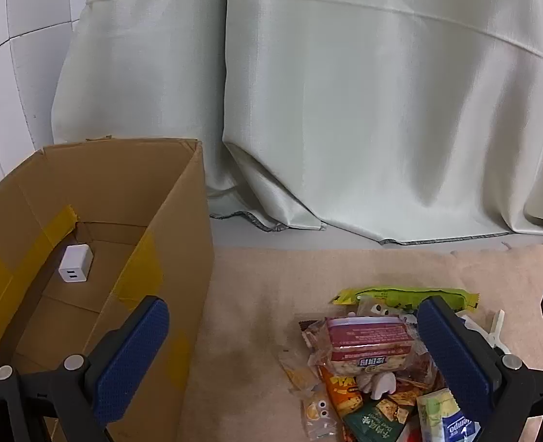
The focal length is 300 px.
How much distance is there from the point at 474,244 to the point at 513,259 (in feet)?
0.23

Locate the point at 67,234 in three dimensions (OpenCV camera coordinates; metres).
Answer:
(-0.287, 0.022, 0.347)

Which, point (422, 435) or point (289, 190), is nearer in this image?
point (422, 435)

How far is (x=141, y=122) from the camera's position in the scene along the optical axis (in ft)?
0.92

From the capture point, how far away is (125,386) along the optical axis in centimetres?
7.1

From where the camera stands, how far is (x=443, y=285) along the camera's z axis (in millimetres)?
318

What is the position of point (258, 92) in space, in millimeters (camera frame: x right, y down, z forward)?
(-14, -125, 272)

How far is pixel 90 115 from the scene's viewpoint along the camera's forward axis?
10.62 inches

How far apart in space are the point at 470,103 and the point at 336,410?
0.37 m

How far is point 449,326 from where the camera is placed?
78 mm

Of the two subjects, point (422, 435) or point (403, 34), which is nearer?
point (422, 435)

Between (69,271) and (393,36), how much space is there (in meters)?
0.48

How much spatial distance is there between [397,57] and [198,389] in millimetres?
410

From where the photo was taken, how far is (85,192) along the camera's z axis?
33.1 centimetres

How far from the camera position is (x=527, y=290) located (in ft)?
0.94

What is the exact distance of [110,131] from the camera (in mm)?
284

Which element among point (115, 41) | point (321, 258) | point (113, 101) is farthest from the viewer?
point (321, 258)

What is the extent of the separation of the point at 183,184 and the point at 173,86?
0.11 meters

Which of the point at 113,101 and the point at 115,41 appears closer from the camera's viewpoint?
the point at 115,41

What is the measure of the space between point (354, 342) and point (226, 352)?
131 mm

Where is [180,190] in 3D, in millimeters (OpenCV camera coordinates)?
(-69, -22, 216)

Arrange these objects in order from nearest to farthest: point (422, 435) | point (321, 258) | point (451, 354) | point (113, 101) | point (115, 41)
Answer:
point (451, 354), point (422, 435), point (115, 41), point (113, 101), point (321, 258)

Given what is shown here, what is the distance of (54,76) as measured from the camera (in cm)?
29.6
